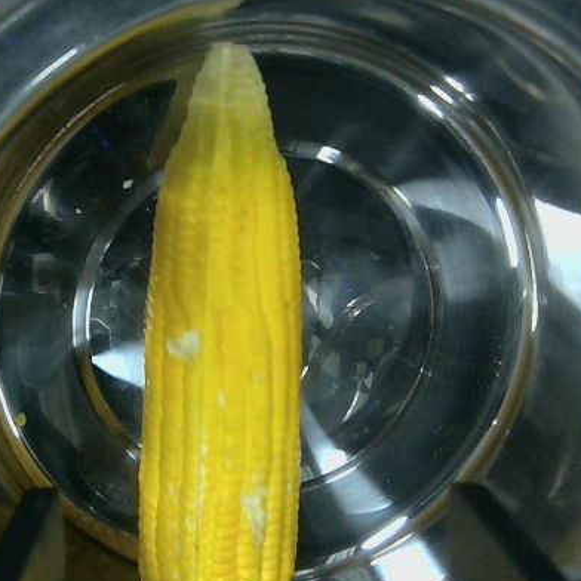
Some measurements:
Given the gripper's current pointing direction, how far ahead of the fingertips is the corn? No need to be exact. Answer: About 0.04 m along the axis.
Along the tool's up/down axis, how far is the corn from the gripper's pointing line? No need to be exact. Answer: That's 0.04 m up, gripper frame.
